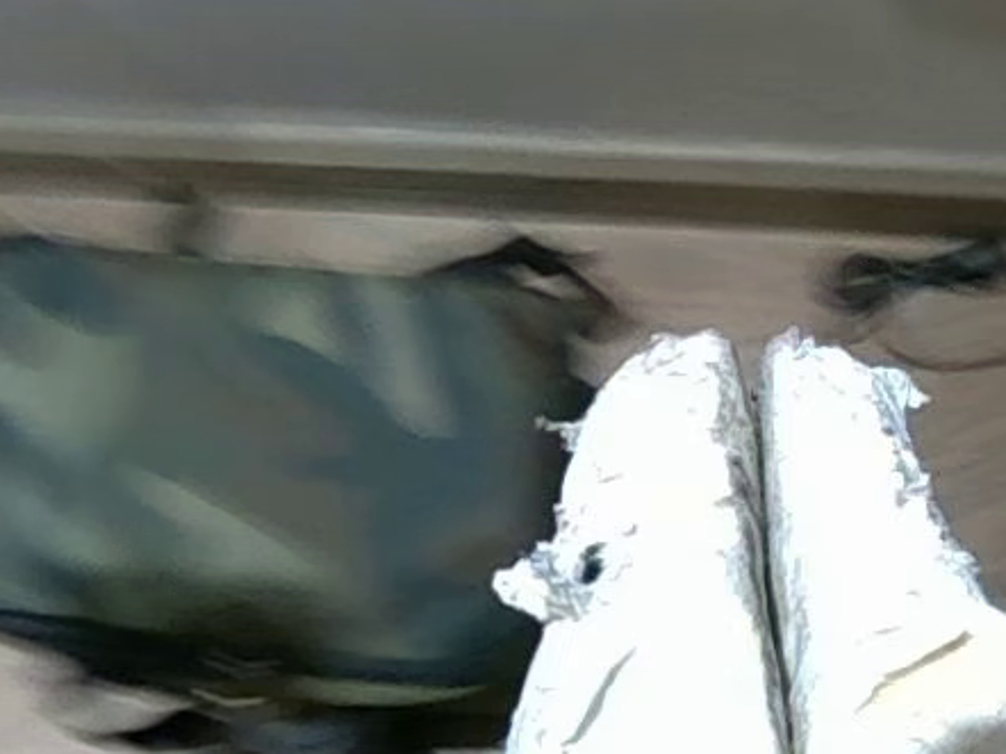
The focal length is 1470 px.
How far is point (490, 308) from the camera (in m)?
0.703
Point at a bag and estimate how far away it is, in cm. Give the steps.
Location: (235, 452)
Opposite edges: (255, 711), (257, 265)
Size in pixels = sqrt((257 - 255)^2 + (711 - 265)^2) = 446 px
Physical size: about 21.5 cm
Depth = focal length * physical size / size in pixels = 1470 * 21.5 / 446 = 70.9 cm
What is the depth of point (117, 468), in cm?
70.5
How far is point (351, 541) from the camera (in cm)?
68.4
